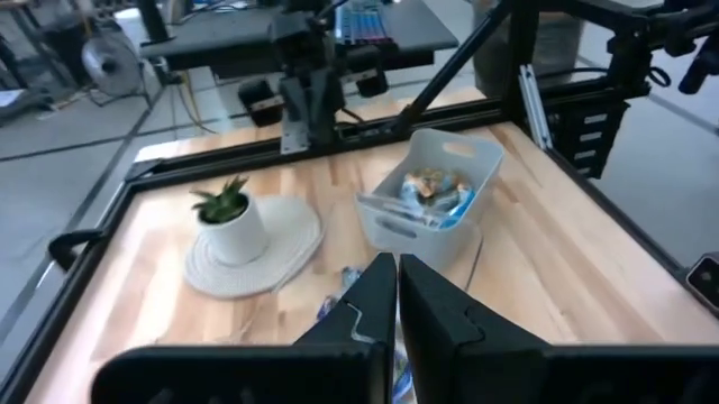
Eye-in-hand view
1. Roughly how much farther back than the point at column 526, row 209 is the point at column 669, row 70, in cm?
The point at column 669, row 70 sits 18.2 cm further back.
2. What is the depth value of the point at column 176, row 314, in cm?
45.0 cm from the camera.
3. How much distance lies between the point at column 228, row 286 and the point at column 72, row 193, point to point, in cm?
roughly 239.8 cm
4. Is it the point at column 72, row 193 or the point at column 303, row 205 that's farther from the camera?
My answer is the point at column 72, row 193.
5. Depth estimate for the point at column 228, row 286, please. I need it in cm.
I'd say 46.6 cm.
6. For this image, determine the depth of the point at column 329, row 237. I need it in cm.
Roughly 51.9 cm.
